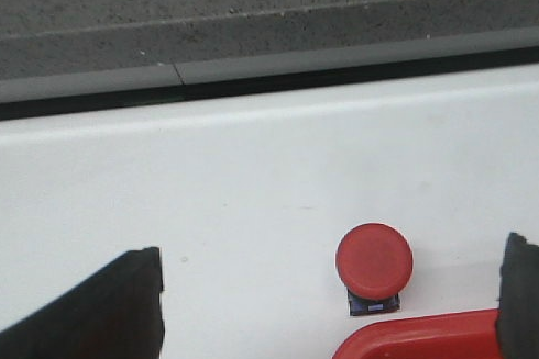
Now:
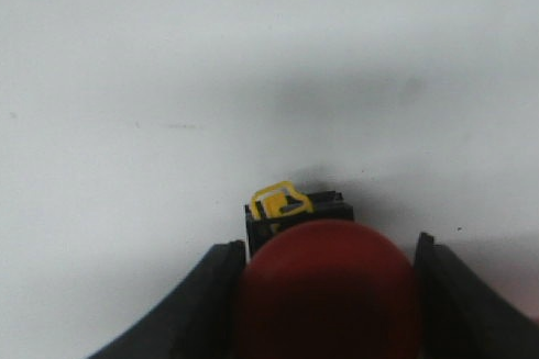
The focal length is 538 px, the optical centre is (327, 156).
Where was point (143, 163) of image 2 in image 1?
[286, 226]
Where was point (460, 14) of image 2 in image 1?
[446, 150]
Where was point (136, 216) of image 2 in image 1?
[282, 254]
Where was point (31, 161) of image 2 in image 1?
[231, 227]
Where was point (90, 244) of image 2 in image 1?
[258, 268]
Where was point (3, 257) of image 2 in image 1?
[215, 275]
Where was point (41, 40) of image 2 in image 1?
[240, 169]
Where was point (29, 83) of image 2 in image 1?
[233, 190]
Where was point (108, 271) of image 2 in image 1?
[267, 283]
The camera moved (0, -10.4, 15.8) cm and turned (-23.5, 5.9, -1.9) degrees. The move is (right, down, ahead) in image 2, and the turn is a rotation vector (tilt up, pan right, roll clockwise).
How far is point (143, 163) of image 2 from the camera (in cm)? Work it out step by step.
Same point in image 1: (286, 226)
Lens distortion: small
With the camera's turn undone = (286, 226) rotated by (23.5, -5.9, 1.9) degrees = (228, -2)
Disparity in y = -2 - 163 = -165 px
Pixels from centre = -2 - 156 = -158 px
Depth = (focal length * move down - pixels from centre * move ahead) / disparity = (538 * (-10.4) - (-158) * 15.8) / (-165) = (-5595.2 - (-2496.4)) / (-165) = -3098.8 / (-165) = 18.8 cm
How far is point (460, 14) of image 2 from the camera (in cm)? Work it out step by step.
Same point in image 1: (446, 150)
Lens distortion: small
With the camera's turn undone = (446, 150) rotated by (23.5, -5.9, 1.9) degrees = (401, -79)
Disparity in y = -79 - 14 = -93 px
Pixels from centre = -79 - 156 = -235 px
Depth = (focal length * move down - pixels from centre * move ahead) / disparity = (538 * (-10.4) - (-235) * 15.8) / (-93) = (-5595.2 - (-3713)) / (-93) = -1882.2 / (-93) = 20.2 cm
